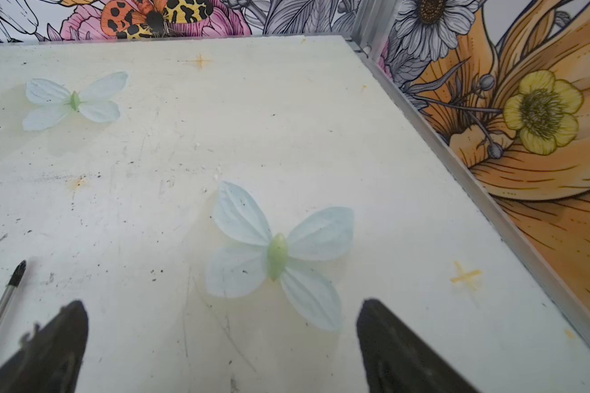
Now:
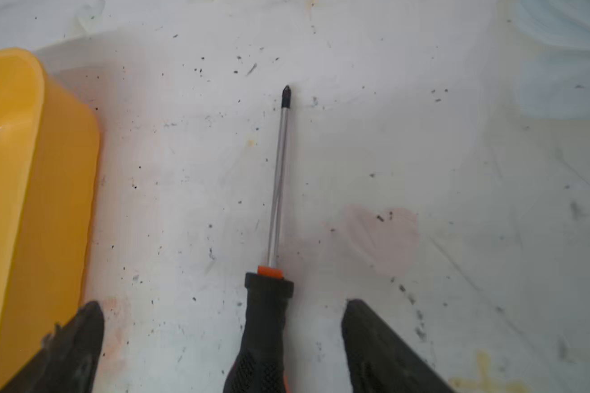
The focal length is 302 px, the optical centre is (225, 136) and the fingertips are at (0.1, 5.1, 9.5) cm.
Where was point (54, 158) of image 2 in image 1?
out of view
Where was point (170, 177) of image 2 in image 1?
out of view
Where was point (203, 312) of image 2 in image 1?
out of view
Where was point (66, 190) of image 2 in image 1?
out of view
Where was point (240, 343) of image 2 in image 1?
out of view
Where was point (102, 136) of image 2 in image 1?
out of view
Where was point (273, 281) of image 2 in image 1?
out of view
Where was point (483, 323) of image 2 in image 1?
out of view
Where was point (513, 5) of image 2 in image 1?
[214, 205]
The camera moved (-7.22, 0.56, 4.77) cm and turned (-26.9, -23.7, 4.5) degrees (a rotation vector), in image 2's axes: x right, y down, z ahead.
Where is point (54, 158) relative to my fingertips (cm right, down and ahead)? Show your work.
Match in image 1: out of view, so can't triangulate
Depth: about 17.8 cm
Right of the camera = (x - centre x) * depth / focal length = (54 - 225) * 17.8 / 302 = -10.1 cm
Down from the camera = (y - centre y) * depth / focal length = (158 - 136) * 17.8 / 302 = 1.3 cm
From the fingertips = (right, down, depth) - fingertips = (-10.1, 1.3, 17.8) - (0.1, 5.1, 9.5) = (-10.2, -3.8, 8.3) cm
Would the fingertips close on that exact spot? no
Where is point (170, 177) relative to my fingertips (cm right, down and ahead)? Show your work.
Match in image 1: out of view, so can't triangulate
Depth: about 20.3 cm
Right of the camera: about -3.7 cm
Down from the camera: about 2.5 cm
From the fingertips = (right, down, depth) - fingertips = (-3.7, 2.5, 20.3) - (0.1, 5.1, 9.5) = (-3.8, -2.6, 10.8) cm
Would the fingertips close on that exact spot? no
